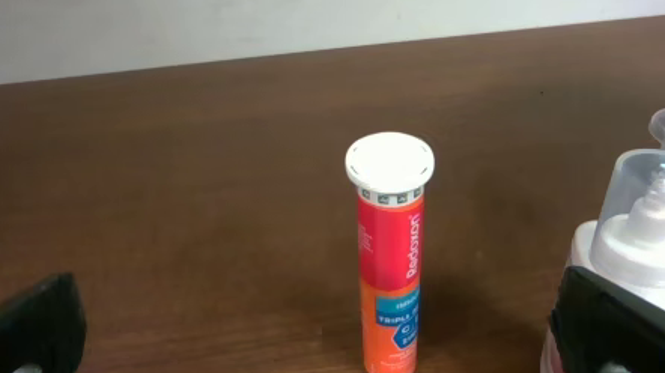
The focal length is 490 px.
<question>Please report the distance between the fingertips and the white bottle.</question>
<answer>0.153 meters.</answer>
